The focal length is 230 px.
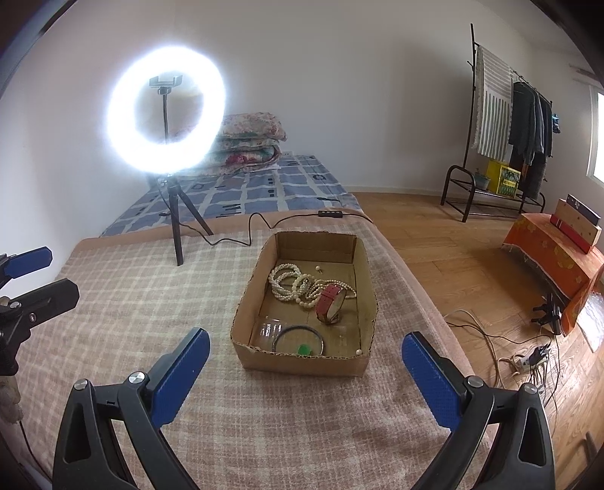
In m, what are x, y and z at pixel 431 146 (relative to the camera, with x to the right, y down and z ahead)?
(1.093, -0.991, 1.600)

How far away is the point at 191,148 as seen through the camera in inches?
14.96

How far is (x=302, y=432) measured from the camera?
210 millimetres

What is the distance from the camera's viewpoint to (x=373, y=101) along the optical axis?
1.366 meters

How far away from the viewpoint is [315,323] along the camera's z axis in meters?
0.338

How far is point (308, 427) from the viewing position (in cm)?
21.5

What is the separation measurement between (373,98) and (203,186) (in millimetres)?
1358

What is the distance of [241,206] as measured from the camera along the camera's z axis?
759mm

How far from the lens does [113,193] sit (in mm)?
729

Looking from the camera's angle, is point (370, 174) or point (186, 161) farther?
point (370, 174)

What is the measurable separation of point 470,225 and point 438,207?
326 mm

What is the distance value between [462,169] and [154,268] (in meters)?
1.906

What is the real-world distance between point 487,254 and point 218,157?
1.644 m

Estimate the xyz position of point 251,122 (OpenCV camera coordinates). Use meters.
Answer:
(-0.257, -0.692, 0.980)

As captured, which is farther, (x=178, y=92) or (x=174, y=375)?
(x=178, y=92)

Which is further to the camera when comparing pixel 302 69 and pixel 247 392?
pixel 302 69

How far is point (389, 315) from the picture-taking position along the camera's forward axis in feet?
1.151
